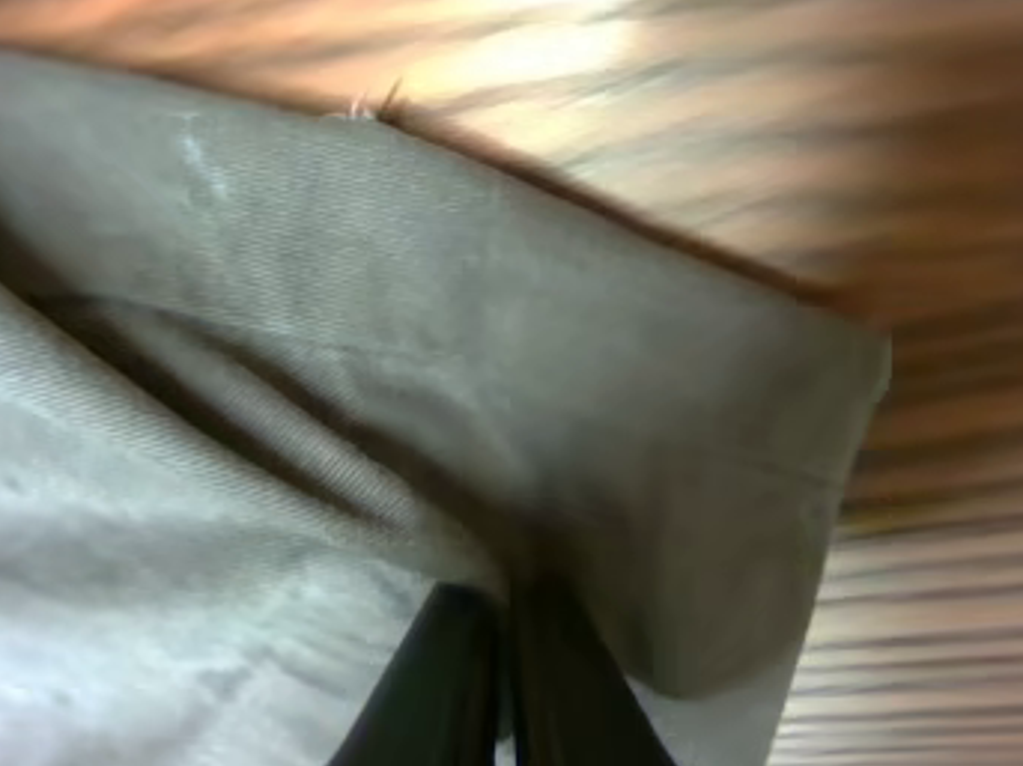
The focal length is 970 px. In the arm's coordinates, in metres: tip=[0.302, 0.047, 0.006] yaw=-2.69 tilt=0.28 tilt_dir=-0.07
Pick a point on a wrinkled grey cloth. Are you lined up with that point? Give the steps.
Wrinkled grey cloth: pixel (87, 365)
Where the gripper would land: (530, 544)
Gap right in the picture ≈ -0.056 m
Gap up in the picture ≈ 0.016 m
Picture right, in the arm's axes = (cos(yaw), sin(yaw)) = (cos(-2.69), sin(-2.69)) = (-0.900, -0.436)
Picture up, in the arm's axes = (-sin(yaw), cos(yaw)) = (0.436, -0.900)
Move = gap right · picture right + gap up · picture up = -0.056 · (-0.900, -0.436) + 0.016 · (0.436, -0.900) = (0.057, 0.010) m
New position = tip + move = (0.302, 0.047) + (0.057, 0.010) = (0.359, 0.057) m
Distance to move = √(0.057² + 0.010²) = 0.058 m
Lined up (within 0.02 m)? 0.058 ≥ 0.02, so no
